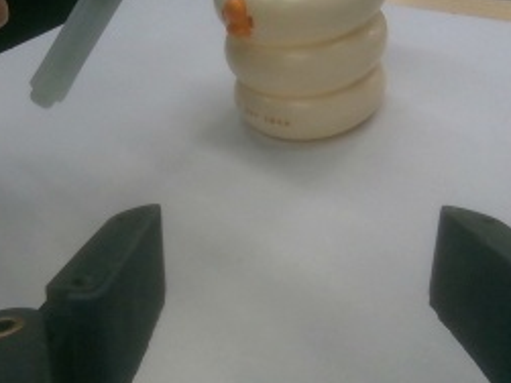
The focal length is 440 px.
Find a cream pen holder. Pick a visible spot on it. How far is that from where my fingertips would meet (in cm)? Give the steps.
Where the fingertips would meet: pixel (293, 229), depth ~ 11.2 cm
Cream pen holder: pixel (298, 5), depth ~ 22.6 cm
Ahead = object depth - fingertip depth = 22.6 - 11.2 = 11.4 cm
Right of the fingertips ~ 1.2 cm
Down from the fingertips ~ -10.8 cm
Total distance = sqrt(ahead**2 + right**2 + down**2) = sqrt(11.4**2 + 1.2**2 + (-10.8)**2) = 15.7 cm
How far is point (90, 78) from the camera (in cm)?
40.2
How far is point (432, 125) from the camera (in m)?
0.284
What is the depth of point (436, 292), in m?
0.102
